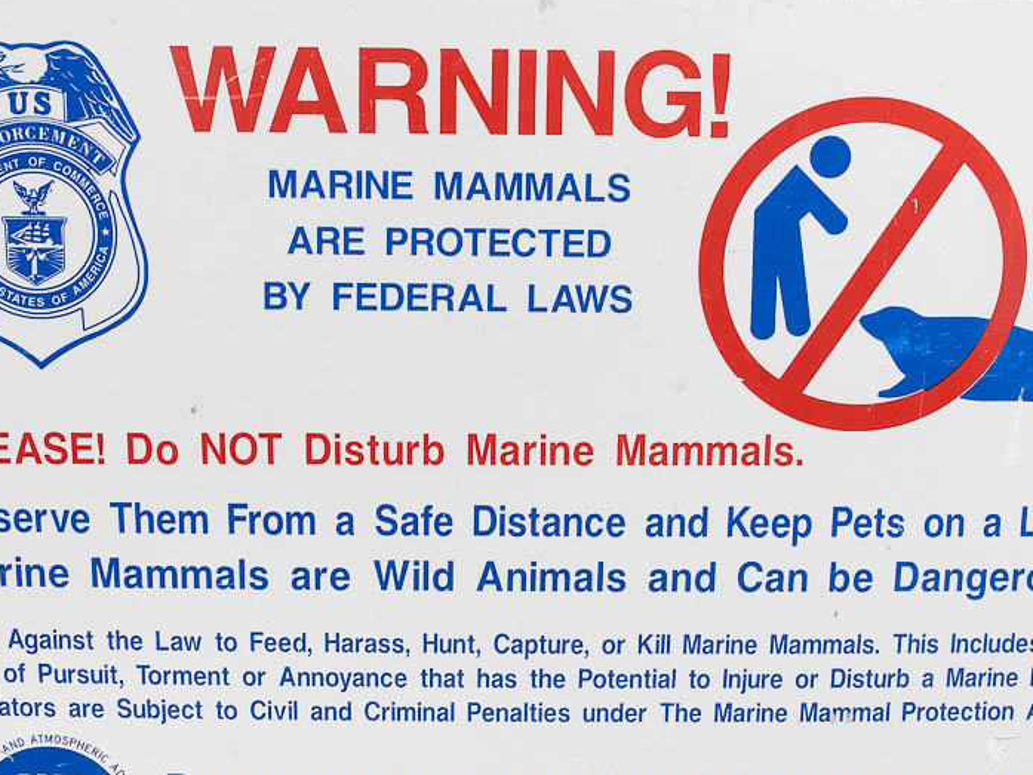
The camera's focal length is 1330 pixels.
Distance of the white metal sign at column 543, row 442 from the lens, in inches? Roughly is fine.
19
Give me the depth of the red prohibition symbol at column 869, row 268. Measure in inches. Roughly is fine.
18
Find the distance between the spot at column 332, row 123 and the camera. Measure in inches. Roughly is fine.
18
What's the distance to the spot at column 153, row 218 from the camera position, in inches? Roughly is fine.
18
I'd like to know the distance between the red prohibition symbol at column 869, row 268 and the white metal sign at column 543, row 442. Measure in inches. Roughly is fine.
5
How much distance separates the camera from the spot at column 227, row 580, in inches? Roughly is fine.
19
I'd like the distance from the camera to the spot at column 393, row 583. Measure in inches. Roughly is fine.
19
Can you measure the spot at column 393, row 583 to the spot at column 227, row 580, in inches? Roughly is fine.
2
